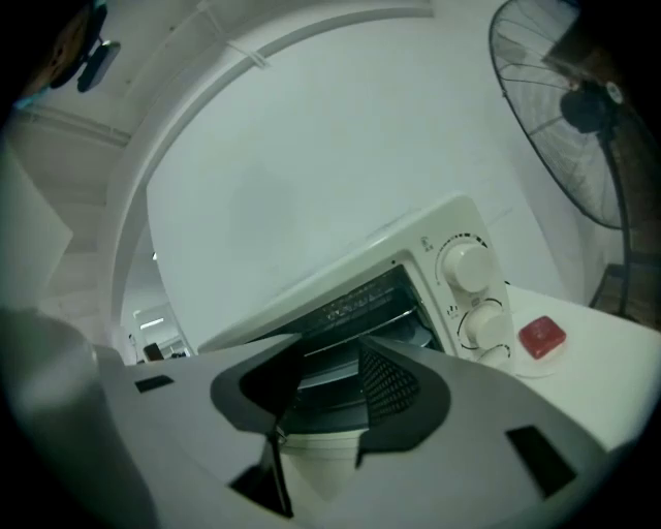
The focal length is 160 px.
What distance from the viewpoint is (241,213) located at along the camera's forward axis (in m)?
0.449

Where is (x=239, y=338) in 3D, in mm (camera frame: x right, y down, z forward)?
(-117, 99, 167)

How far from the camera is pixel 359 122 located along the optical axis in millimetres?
365

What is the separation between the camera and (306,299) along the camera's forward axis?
0.454 ft

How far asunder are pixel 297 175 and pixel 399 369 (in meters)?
0.472

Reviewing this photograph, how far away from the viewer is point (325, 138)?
1.268 feet

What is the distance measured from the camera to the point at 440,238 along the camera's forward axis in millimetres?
107

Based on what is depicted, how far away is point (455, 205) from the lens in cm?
10.1

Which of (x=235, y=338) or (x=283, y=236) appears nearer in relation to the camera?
(x=235, y=338)

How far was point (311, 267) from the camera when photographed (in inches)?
16.41

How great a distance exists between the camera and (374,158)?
368mm

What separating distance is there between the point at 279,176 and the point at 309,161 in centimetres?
9.9

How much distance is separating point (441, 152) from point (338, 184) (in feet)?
1.025

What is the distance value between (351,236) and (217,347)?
1.179ft

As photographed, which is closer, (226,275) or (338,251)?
(338,251)

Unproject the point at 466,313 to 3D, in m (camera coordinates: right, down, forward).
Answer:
(0.117, 0.047, 0.107)

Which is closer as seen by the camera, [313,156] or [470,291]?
[470,291]
